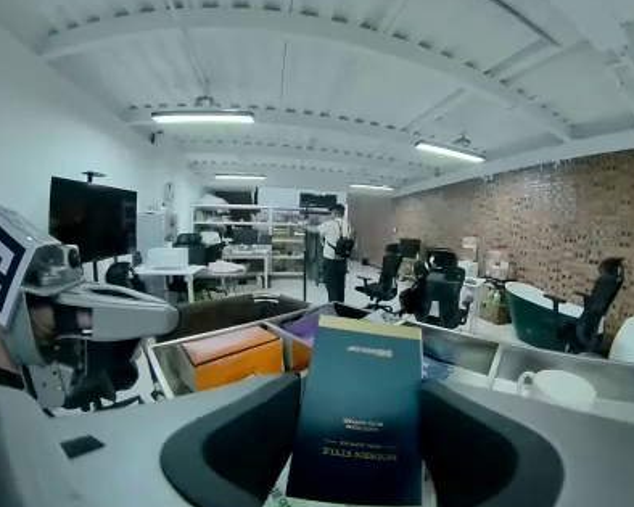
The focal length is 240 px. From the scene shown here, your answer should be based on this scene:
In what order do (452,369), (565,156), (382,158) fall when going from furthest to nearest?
(382,158), (565,156), (452,369)

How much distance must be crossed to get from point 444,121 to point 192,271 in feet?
12.827

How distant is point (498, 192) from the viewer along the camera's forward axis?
10.801ft

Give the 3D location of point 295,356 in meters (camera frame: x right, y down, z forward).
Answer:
(-0.043, 0.186, 0.425)

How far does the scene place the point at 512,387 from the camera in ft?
1.013

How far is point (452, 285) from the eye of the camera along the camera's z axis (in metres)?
2.094

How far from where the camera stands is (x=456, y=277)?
2.051 metres

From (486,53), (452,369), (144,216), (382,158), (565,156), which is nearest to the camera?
(452,369)

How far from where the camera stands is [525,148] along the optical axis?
2.742m

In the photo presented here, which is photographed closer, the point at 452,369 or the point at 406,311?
the point at 452,369

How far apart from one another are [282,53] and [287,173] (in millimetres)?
3277

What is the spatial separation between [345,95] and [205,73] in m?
1.563

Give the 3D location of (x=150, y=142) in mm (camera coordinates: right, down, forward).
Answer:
(-2686, -1733, 3426)

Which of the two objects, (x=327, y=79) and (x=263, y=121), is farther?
(x=263, y=121)

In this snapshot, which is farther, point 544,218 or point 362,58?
point 544,218

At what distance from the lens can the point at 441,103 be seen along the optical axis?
239.0 centimetres

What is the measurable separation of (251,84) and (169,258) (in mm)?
2357

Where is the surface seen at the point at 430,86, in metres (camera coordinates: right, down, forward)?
(1.130, -1.799, 2.104)

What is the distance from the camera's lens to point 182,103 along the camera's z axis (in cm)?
279.4

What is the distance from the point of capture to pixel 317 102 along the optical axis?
2.787 meters

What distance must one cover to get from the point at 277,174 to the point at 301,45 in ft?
11.304

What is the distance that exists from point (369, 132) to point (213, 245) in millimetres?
3105

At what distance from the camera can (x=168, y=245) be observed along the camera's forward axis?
10.251 ft
